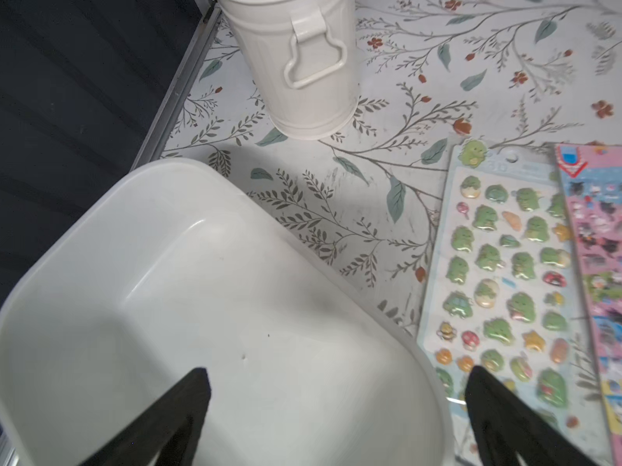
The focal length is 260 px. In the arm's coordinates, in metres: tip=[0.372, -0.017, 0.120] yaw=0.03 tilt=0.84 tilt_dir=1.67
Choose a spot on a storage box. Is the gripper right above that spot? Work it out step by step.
Storage box: at (84, 282)
Spot straight below the gripper: (347, 361)
Gap right in the image ≈ -0.187 m
Gap up in the image ≈ 0.051 m
Image right, in the arm's axes = (cos(yaw), sin(yaw)) = (cos(0.03), sin(0.03)) = (1.000, 0.030)
Image up, in the arm's axes = (-sin(yaw), cos(yaw)) = (-0.030, 1.000)
Move = gap right · image right + gap up · image up = -0.187 · (1.000, 0.030) + 0.051 · (-0.030, 1.000) = (-0.189, 0.045) m
New position = tip + move = (0.372, -0.017) + (-0.189, 0.045) = (0.183, 0.028) m
Length of the move = √((-0.189)² + 0.045²) = 0.194 m
Lined up (within 0.02 m)? 0.194 ≥ 0.02, so no
